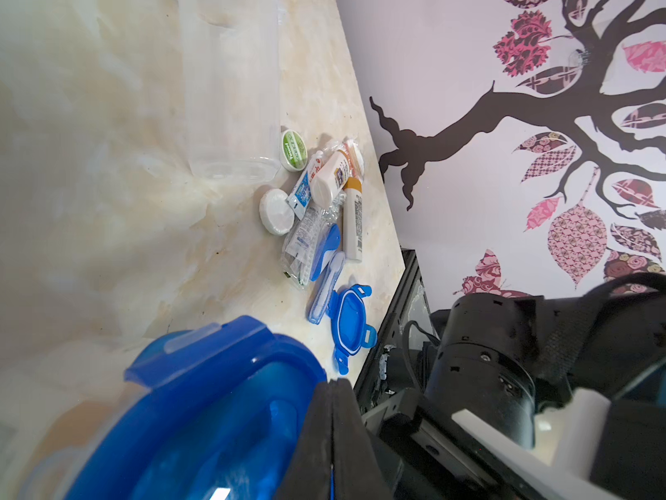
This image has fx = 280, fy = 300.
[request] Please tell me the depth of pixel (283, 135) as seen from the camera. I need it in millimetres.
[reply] 319 mm.
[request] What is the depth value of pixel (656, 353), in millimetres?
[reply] 136 mm.
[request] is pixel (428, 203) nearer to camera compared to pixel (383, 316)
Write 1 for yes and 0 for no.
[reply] 0
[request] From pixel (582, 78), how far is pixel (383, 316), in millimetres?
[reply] 506 mm.
